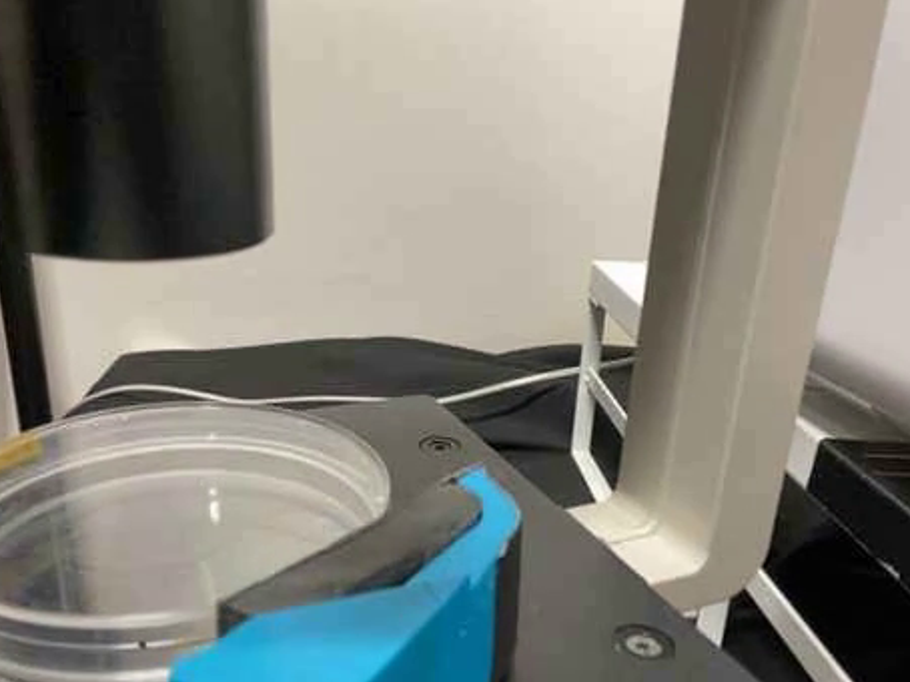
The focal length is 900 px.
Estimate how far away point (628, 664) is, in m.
0.17
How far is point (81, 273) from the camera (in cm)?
81.8
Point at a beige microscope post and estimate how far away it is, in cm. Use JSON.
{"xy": [714, 271], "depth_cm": 20.6}
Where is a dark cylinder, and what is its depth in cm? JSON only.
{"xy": [133, 93], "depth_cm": 12.7}
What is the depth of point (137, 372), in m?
0.76
